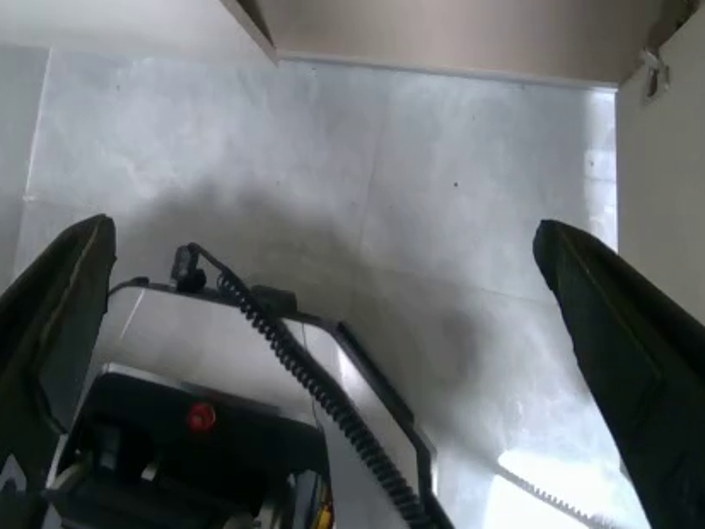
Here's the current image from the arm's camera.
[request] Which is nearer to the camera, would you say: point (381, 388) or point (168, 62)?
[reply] point (381, 388)
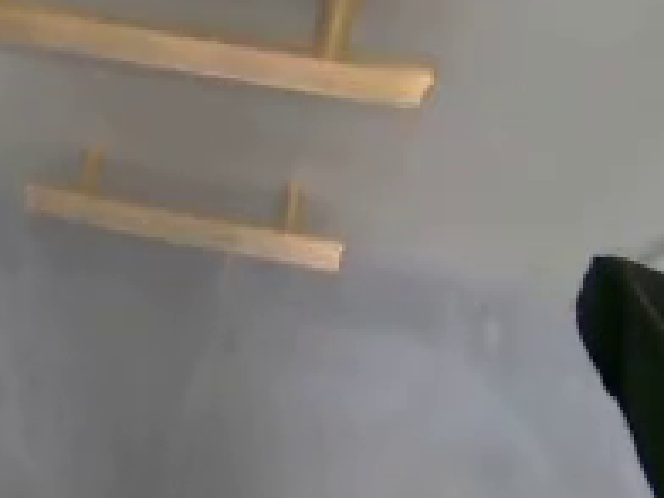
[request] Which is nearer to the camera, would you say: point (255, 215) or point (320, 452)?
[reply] point (255, 215)
